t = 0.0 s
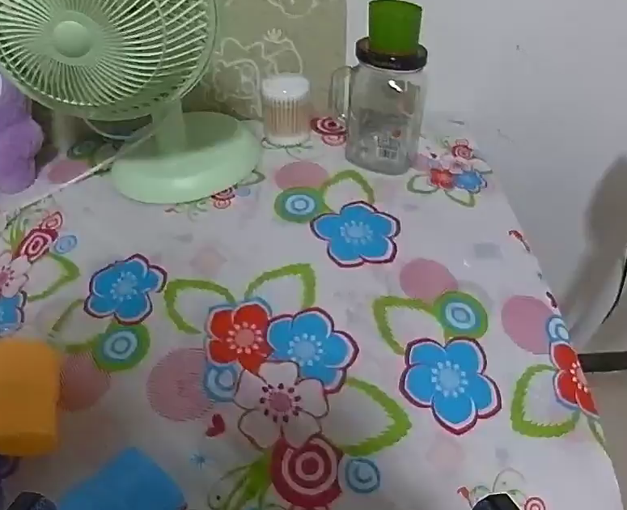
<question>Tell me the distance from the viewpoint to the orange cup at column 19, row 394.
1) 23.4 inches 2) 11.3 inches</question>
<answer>2)</answer>
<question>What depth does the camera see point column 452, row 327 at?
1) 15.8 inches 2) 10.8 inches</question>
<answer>1)</answer>
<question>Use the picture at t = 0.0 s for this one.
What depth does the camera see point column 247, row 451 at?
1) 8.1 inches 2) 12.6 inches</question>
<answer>2)</answer>
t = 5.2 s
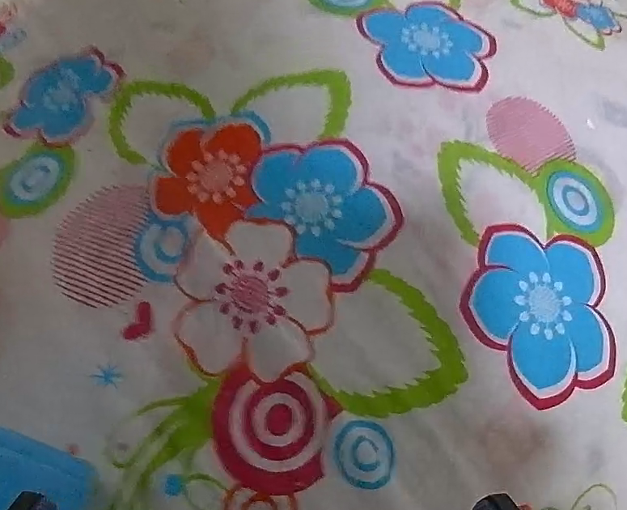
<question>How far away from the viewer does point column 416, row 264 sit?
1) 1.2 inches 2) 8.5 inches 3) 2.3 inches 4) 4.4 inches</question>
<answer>2)</answer>
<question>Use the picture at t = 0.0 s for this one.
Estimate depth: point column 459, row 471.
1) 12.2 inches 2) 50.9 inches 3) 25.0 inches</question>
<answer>1)</answer>
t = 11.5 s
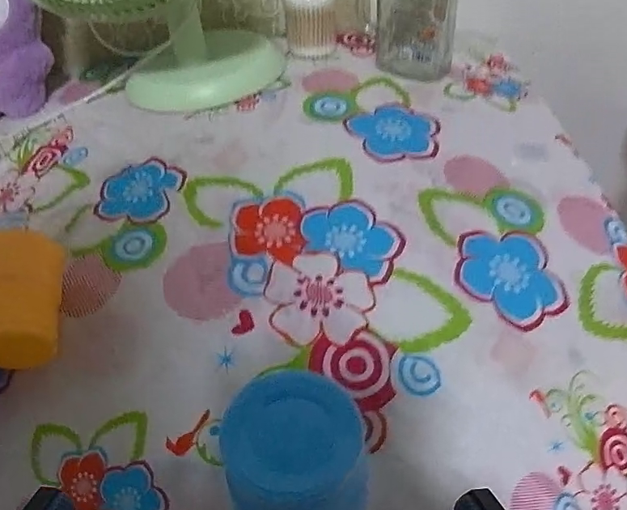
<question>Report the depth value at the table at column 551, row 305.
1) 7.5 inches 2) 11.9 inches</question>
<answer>2)</answer>
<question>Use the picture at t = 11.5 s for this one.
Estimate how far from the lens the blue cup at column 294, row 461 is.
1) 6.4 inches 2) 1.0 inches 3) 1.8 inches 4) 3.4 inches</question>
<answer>1)</answer>
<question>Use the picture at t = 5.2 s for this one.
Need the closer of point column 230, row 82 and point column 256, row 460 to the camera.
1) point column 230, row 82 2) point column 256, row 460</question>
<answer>2)</answer>
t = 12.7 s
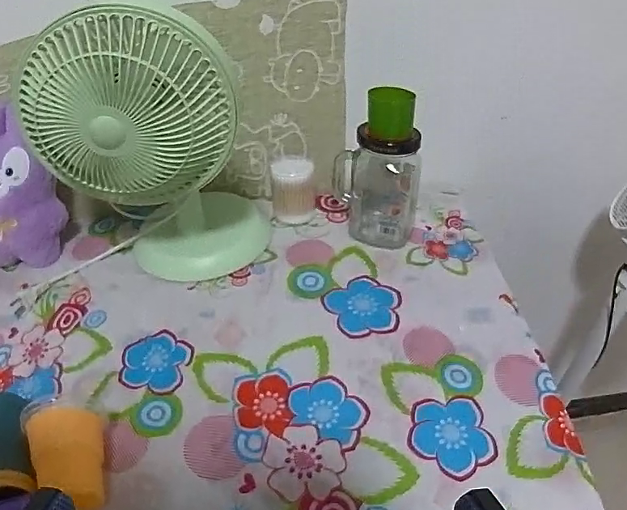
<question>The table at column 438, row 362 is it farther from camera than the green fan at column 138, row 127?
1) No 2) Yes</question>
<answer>2)</answer>
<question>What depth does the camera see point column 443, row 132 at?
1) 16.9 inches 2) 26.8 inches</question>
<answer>2)</answer>
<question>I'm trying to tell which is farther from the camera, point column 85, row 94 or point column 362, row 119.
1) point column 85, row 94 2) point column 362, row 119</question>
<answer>2)</answer>
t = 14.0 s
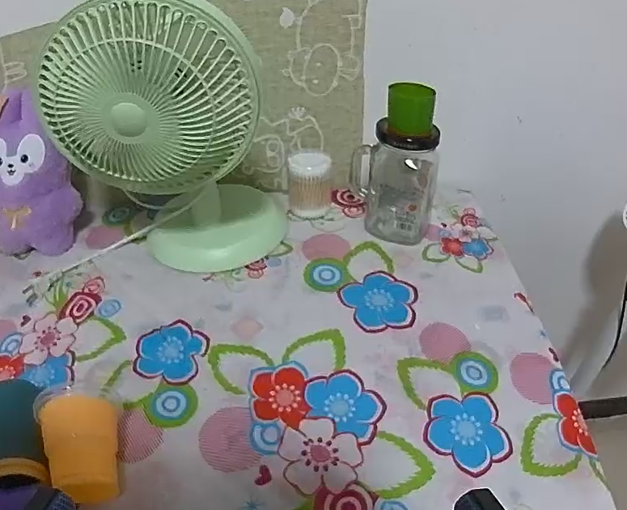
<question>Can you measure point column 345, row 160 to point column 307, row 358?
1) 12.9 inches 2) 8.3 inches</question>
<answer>1)</answer>
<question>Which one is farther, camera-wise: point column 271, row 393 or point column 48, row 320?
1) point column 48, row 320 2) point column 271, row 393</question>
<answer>1)</answer>
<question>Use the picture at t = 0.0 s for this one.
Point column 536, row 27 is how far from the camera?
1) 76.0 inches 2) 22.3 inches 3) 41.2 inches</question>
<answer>2)</answer>
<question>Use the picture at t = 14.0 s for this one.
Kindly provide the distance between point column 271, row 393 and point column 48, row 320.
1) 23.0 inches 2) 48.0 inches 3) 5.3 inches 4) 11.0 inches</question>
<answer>4)</answer>
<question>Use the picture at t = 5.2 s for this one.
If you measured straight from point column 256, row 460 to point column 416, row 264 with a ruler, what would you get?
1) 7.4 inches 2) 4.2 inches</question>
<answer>2)</answer>
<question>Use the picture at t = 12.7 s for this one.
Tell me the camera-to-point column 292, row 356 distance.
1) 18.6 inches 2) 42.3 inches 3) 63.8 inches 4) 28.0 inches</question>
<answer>1)</answer>
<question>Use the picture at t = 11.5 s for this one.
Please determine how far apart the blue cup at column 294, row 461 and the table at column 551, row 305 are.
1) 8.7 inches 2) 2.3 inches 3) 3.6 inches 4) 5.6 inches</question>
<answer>1)</answer>
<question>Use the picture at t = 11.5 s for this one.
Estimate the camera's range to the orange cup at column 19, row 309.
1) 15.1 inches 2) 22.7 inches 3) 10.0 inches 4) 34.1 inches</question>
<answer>3)</answer>
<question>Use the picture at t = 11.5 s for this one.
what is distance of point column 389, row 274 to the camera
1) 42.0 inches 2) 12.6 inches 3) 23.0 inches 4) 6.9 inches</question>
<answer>2)</answer>
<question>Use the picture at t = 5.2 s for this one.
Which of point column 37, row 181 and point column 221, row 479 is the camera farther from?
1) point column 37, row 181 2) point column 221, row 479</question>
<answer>1)</answer>
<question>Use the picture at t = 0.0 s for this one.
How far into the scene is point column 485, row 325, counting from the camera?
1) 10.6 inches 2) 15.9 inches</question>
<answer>2)</answer>
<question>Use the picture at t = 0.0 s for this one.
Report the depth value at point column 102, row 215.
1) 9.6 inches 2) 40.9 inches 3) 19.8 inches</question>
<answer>3)</answer>
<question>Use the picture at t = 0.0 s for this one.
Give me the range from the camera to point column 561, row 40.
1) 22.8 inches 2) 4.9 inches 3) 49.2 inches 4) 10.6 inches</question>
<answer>1)</answer>
